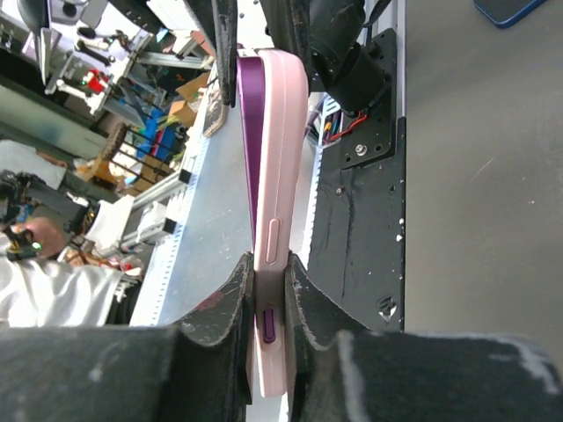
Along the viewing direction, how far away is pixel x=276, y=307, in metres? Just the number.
0.124
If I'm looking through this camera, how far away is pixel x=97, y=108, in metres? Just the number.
2.944
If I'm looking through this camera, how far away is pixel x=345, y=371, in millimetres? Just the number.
40
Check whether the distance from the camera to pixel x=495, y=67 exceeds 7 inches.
Yes
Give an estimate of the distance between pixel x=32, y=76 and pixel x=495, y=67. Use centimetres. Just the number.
533.0
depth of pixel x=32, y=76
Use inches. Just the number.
166.1
